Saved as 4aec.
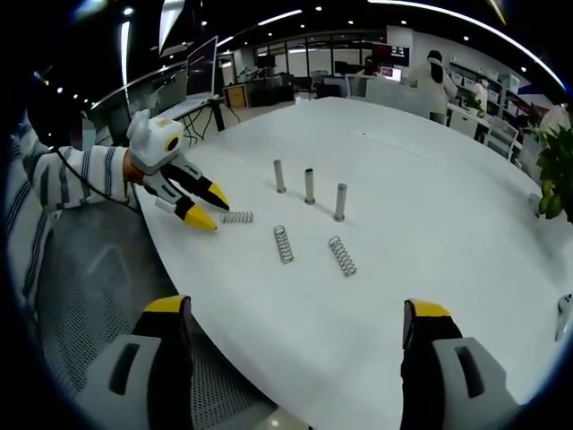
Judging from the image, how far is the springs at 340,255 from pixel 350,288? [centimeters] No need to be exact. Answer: Approximately 4 centimeters
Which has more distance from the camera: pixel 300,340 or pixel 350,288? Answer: Pixel 350,288
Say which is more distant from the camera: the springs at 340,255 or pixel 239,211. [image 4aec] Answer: Pixel 239,211
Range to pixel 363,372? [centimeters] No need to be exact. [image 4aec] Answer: Approximately 13 centimeters
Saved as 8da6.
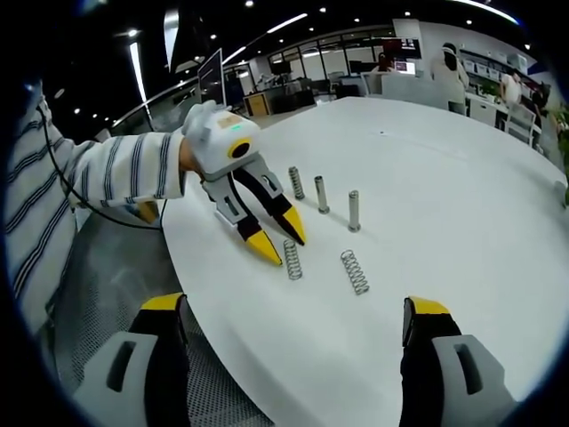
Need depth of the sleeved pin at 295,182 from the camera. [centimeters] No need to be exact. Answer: Approximately 29 centimeters
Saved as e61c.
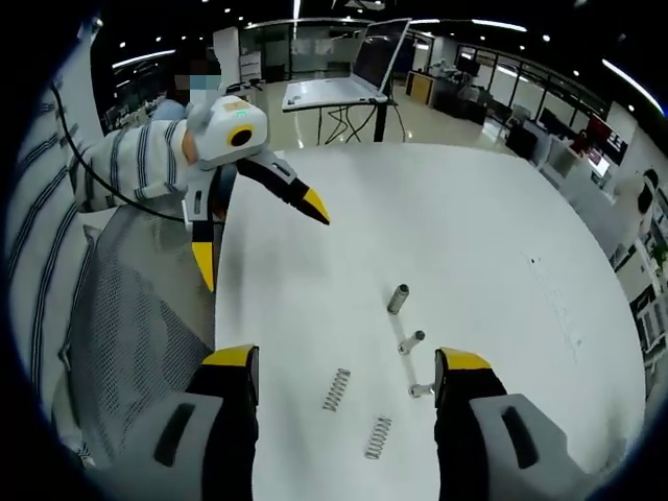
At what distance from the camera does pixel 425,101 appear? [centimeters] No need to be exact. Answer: Approximately 364 centimeters
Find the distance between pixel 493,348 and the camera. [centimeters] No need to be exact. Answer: Approximately 24 centimeters
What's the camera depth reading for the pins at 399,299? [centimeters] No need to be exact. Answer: Approximately 24 centimeters
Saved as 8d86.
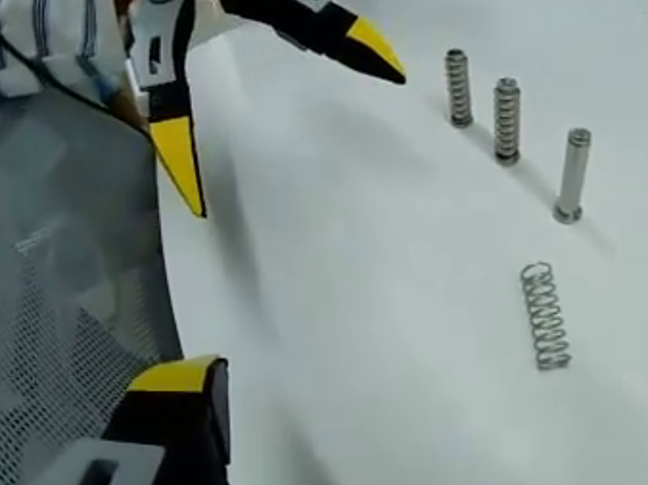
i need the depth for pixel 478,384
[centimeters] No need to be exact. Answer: Approximately 16 centimeters
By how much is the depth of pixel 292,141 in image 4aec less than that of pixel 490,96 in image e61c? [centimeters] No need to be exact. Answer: 271 centimeters
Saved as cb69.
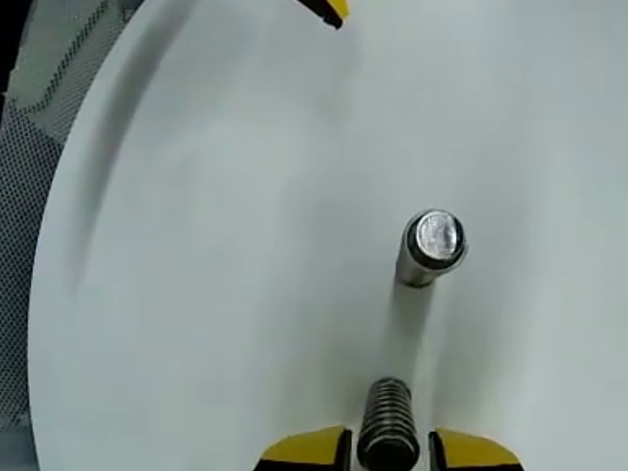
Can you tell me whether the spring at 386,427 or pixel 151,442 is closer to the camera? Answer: The spring at 386,427
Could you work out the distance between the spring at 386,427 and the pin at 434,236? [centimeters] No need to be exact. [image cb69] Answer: Approximately 5 centimeters
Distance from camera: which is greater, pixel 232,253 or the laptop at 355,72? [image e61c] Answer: The laptop at 355,72
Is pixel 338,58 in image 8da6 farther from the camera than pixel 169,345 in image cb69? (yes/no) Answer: Yes
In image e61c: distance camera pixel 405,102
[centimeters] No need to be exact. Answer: Approximately 368 centimeters
